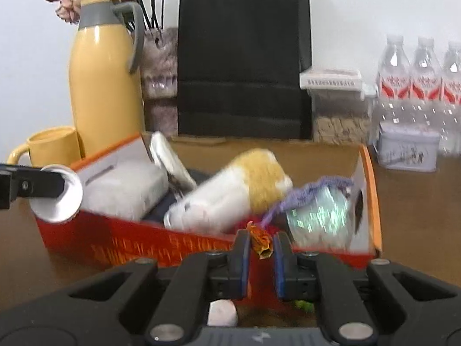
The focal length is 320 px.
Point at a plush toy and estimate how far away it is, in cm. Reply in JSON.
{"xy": [253, 181], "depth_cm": 29.3}
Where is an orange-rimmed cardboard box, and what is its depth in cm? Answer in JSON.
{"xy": [92, 238], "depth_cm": 25.4}
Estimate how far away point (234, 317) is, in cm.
21.3
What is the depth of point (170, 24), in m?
0.710
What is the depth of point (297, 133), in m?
0.571
